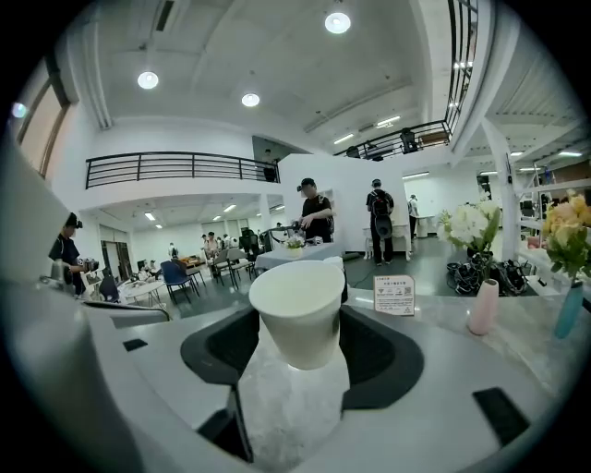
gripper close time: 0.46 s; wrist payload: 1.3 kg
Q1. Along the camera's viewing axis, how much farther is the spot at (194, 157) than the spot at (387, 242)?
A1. Roughly 0.6 m.

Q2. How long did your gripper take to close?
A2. My gripper took 0.46 s to close.

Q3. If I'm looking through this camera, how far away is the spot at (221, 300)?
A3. About 2.2 m.

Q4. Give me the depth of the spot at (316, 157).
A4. Estimated at 3.9 m.

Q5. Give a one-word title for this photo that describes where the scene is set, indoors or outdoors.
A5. Indoors

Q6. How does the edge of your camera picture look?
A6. The corners are black because the wide fisheye view is cut off in a rounded shape.

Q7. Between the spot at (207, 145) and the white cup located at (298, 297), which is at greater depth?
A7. That would be the spot at (207, 145).

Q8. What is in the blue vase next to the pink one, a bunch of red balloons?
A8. No, yellow-orange flowers.

